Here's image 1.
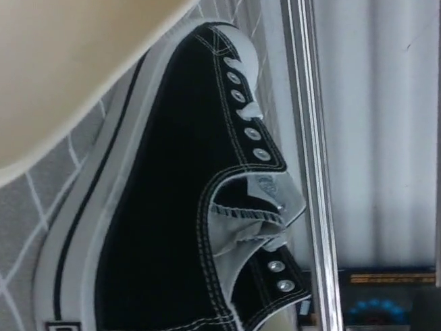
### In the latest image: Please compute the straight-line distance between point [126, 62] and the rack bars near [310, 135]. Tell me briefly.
I'd say 484 mm.

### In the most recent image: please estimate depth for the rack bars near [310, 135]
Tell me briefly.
713 mm.

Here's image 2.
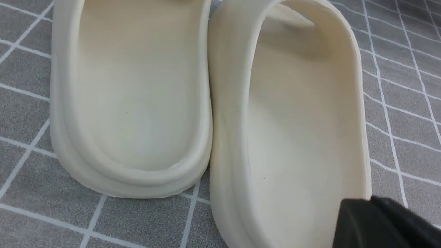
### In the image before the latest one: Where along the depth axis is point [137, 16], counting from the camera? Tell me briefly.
Somewhere near 271 mm.

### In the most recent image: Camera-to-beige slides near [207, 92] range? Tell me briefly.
I'd say 268 mm.

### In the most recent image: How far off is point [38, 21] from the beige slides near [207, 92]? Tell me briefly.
Roughly 150 mm.

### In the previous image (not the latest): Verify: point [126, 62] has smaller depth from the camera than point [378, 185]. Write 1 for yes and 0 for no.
1

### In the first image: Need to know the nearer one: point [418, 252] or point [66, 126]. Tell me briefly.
Point [66, 126], it seems.

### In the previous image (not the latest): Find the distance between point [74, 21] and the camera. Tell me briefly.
It's 264 mm away.

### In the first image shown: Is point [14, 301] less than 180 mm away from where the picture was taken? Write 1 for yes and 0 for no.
0

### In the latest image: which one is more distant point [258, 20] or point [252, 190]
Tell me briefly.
Point [258, 20] sits farther back.

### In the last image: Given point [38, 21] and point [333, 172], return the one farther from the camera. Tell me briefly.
Point [38, 21], by depth.

